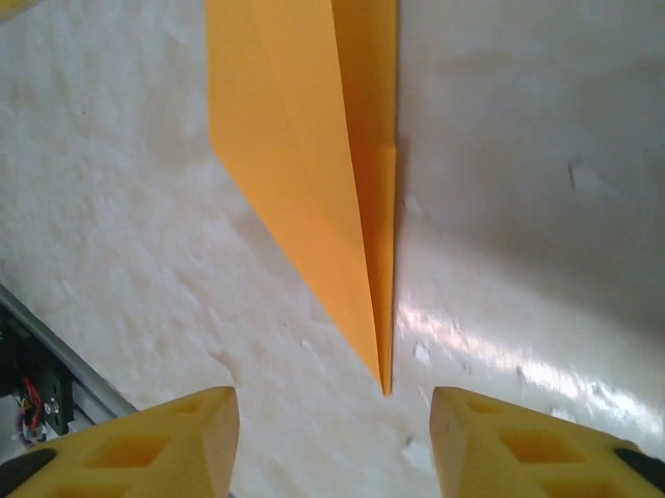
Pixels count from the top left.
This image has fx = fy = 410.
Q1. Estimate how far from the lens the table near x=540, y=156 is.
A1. about 11.6 cm

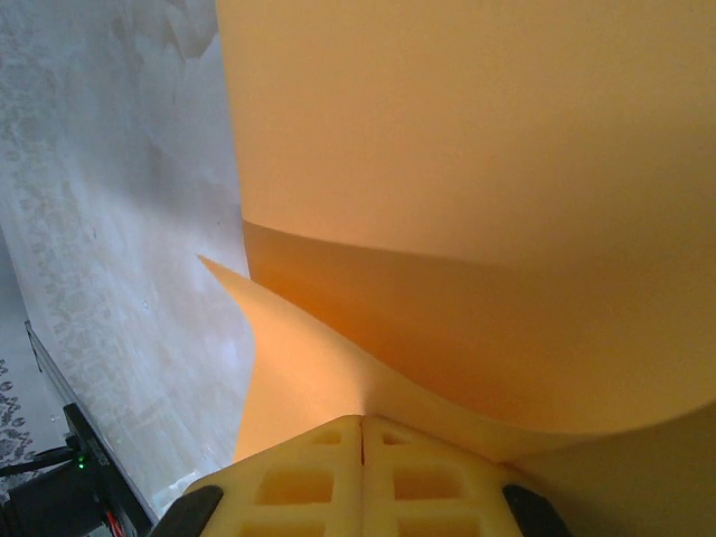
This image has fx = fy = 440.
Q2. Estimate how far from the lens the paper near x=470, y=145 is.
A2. about 5.9 cm

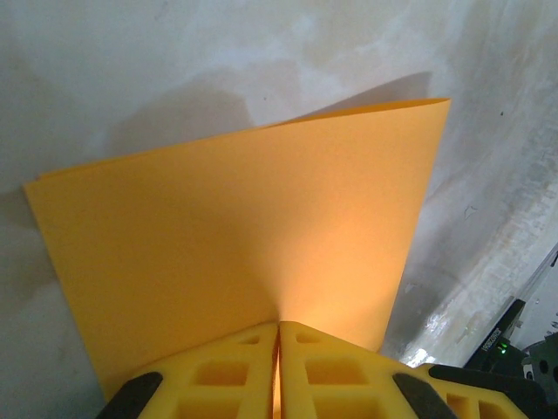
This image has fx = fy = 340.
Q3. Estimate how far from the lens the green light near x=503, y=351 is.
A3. about 38.1 cm

